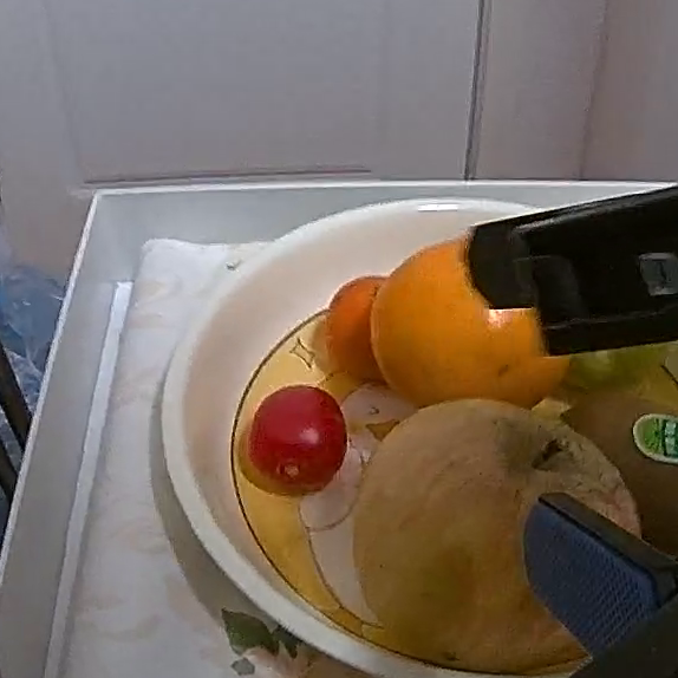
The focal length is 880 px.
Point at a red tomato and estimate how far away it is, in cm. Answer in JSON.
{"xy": [297, 438], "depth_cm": 25.7}
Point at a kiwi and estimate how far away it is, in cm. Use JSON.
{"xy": [669, 462], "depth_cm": 22.4}
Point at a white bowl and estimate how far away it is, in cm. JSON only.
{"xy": [196, 338], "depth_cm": 28.0}
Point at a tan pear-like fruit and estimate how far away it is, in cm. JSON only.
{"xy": [456, 527], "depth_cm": 18.7}
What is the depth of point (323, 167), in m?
1.35
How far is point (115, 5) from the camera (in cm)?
117.2
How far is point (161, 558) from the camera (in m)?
0.25
